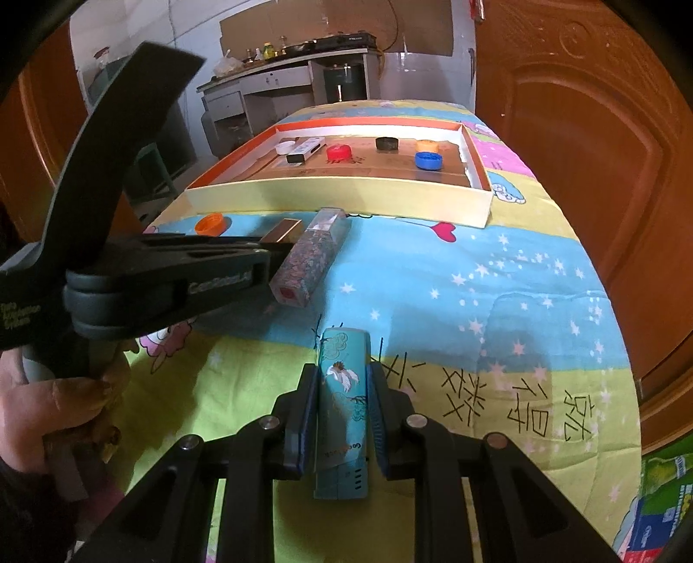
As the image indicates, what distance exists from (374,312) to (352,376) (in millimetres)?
46

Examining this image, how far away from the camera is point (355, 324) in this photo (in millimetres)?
146

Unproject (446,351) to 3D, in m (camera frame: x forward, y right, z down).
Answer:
(0.130, 0.053, 0.025)

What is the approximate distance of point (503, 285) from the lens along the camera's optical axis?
152 millimetres

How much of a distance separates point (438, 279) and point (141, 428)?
211 mm

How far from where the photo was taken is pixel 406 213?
20.0cm

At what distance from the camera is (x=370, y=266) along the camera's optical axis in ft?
0.567

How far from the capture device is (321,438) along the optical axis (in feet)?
0.323

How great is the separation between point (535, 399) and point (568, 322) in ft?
0.211

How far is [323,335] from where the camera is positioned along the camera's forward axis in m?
0.131

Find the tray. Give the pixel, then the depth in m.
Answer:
(347, 195), 0.202 m

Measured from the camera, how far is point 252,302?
0.166 meters

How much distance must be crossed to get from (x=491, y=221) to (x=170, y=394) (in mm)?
269

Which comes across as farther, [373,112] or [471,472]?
[373,112]

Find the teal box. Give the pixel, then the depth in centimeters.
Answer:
(342,403), 10.8 centimeters

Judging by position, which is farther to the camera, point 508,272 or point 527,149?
point 527,149

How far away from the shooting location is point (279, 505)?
90 millimetres

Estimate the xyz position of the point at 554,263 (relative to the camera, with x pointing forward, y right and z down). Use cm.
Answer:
(15.9, 16.4, -3.0)

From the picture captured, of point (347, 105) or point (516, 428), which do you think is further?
point (347, 105)
